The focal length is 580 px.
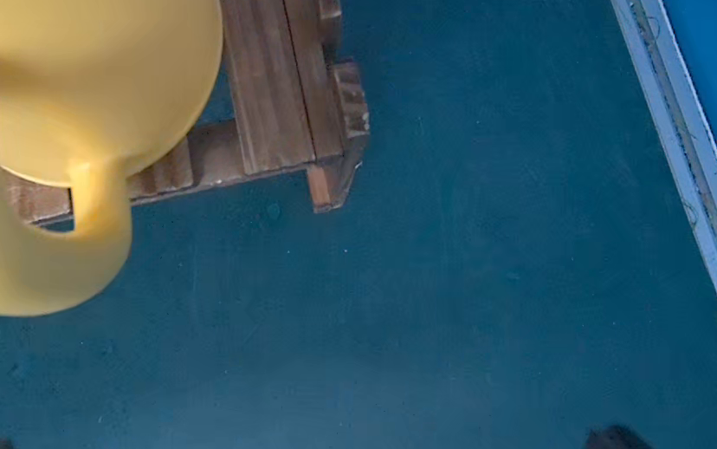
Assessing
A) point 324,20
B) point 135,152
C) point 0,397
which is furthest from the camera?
point 0,397

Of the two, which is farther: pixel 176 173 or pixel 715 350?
pixel 715 350

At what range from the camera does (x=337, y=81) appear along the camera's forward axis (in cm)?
17.9

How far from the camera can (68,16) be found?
0.093m

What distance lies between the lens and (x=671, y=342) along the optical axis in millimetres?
354

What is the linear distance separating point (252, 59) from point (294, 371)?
18.8cm

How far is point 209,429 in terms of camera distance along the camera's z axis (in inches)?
12.55

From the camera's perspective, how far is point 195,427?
318 millimetres

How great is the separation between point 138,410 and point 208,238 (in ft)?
0.311

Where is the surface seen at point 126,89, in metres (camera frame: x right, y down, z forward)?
(-0.055, -0.030, 0.130)

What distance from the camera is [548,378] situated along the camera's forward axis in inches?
13.52

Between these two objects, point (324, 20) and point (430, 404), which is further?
point (430, 404)

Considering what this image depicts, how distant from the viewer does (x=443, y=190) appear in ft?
1.149

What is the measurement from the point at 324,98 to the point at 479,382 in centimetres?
20.3

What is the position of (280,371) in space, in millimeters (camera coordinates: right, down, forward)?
(-45, 74, 327)

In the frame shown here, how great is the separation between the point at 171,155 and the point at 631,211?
0.909 feet

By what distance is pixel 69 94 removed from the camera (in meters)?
0.113

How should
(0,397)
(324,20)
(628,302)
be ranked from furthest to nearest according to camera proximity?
(628,302)
(0,397)
(324,20)

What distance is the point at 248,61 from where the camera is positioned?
0.619ft

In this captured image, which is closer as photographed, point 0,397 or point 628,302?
point 0,397

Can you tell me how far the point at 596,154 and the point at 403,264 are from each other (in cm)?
12.9

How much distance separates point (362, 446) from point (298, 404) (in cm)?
3.9

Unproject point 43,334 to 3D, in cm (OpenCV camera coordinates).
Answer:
(-17.9, 5.8, 31.3)
